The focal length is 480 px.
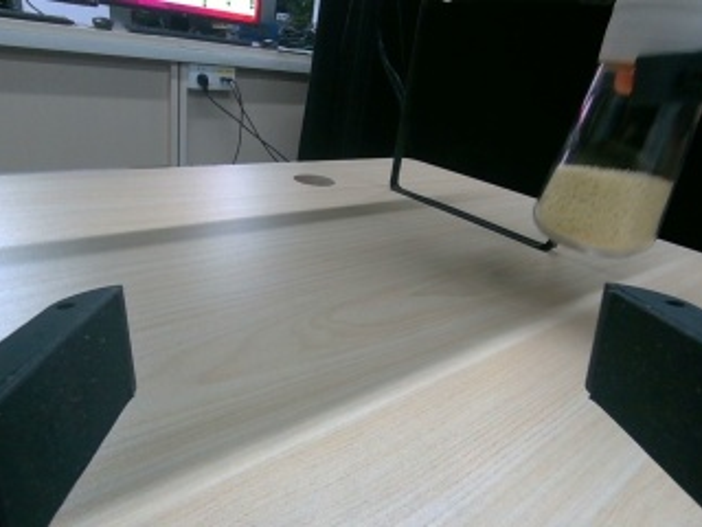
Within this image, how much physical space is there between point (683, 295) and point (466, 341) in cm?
23.5

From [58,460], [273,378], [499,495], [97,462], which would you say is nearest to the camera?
[58,460]

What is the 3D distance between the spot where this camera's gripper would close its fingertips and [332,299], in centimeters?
17.2

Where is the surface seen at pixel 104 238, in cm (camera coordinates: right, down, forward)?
(-17.1, -1.8, 31.7)

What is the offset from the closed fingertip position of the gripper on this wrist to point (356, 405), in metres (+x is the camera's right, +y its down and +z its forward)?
(-0.001, 0.053, 0.088)

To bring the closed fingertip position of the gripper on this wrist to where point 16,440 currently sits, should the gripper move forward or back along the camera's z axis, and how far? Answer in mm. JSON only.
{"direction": "back", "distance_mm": 57}

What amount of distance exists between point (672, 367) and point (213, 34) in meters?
2.06

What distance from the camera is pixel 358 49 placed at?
1.39 meters

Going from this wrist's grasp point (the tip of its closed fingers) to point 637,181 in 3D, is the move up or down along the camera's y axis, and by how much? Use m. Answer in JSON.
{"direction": "up", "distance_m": 0.051}

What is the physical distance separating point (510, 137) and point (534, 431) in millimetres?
1097

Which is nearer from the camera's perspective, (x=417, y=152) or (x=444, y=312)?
(x=444, y=312)

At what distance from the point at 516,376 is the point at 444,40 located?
4.015ft

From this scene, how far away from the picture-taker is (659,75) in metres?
0.24

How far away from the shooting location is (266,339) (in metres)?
0.23

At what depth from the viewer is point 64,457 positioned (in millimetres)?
67

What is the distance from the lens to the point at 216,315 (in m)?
0.25

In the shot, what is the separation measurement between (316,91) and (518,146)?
644 millimetres

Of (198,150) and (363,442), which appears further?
(198,150)

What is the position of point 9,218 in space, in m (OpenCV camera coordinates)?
(-0.252, -0.033, 0.331)

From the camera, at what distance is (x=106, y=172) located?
469 mm

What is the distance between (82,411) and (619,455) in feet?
0.69

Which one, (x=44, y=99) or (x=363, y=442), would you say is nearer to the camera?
(x=363, y=442)

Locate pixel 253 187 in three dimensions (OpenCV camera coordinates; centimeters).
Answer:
(-10.1, -7.8, 48.3)

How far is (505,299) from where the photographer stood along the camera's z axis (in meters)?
0.33

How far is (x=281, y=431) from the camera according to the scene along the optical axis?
0.588 ft

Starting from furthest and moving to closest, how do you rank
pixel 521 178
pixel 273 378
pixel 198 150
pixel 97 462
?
pixel 198 150
pixel 521 178
pixel 273 378
pixel 97 462

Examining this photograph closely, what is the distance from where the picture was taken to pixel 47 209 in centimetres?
35.6
